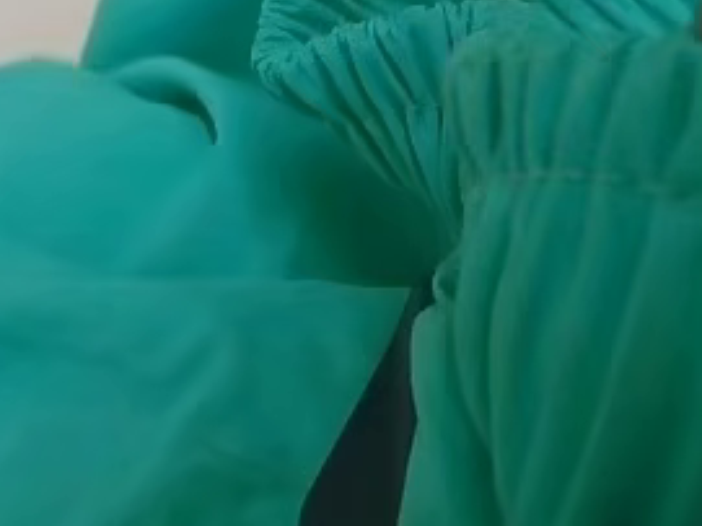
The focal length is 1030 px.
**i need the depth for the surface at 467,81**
approx. 6 cm

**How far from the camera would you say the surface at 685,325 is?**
approx. 5 cm

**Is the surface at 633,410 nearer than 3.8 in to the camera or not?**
yep

